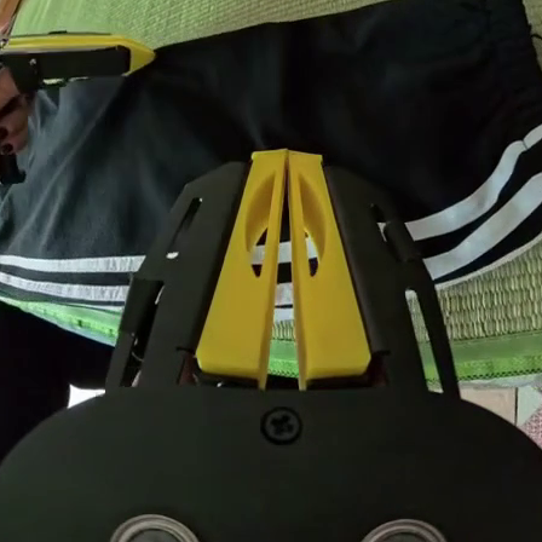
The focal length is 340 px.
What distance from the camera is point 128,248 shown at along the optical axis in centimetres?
31.7

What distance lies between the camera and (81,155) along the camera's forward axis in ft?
1.15

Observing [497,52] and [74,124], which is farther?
[74,124]

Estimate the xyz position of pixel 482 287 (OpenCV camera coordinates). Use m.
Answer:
(0.136, 0.018, 0.201)

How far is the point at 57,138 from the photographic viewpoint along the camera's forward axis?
0.39 m

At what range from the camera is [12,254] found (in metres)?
0.45

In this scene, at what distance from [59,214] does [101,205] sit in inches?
3.57

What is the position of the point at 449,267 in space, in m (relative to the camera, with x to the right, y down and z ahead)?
(0.108, 0.003, 0.194)

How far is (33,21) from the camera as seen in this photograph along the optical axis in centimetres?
59.2

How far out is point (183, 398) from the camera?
0.06 metres

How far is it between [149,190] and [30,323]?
446 mm

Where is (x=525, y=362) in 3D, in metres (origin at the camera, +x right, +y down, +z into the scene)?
(0.163, 0.072, 0.189)

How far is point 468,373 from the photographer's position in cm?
20.6

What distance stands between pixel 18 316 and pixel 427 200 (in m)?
0.67

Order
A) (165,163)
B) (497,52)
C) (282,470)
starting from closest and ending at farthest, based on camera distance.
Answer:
(282,470) → (497,52) → (165,163)

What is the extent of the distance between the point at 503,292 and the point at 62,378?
0.68 meters

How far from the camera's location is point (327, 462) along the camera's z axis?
51 mm

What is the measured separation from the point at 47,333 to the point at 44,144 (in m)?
0.34

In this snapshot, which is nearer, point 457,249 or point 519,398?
point 457,249

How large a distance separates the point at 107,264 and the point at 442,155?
319mm

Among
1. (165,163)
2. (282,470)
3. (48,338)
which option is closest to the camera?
(282,470)

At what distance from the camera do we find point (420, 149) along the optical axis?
192 millimetres
